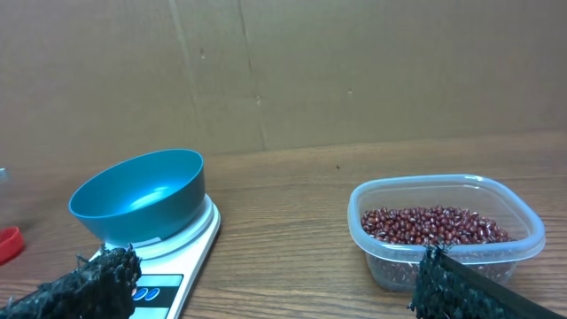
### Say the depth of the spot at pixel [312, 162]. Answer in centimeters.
56.4 centimeters

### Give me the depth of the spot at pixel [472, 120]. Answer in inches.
21.8 inches

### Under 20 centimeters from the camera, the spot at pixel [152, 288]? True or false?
false

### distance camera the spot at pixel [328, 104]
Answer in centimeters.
58.9 centimeters

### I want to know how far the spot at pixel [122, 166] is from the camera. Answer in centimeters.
42.9 centimeters

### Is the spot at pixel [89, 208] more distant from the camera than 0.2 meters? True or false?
true

